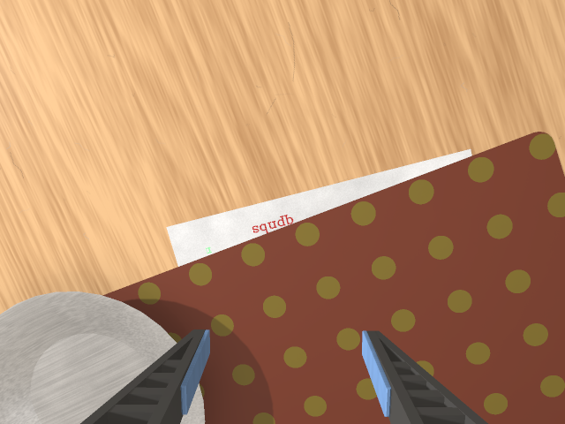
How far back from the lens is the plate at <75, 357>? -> approximately 0.296 m
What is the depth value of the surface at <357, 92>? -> approximately 0.262 m
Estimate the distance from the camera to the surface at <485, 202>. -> approximately 0.267 m
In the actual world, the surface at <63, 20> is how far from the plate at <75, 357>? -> approximately 0.233 m
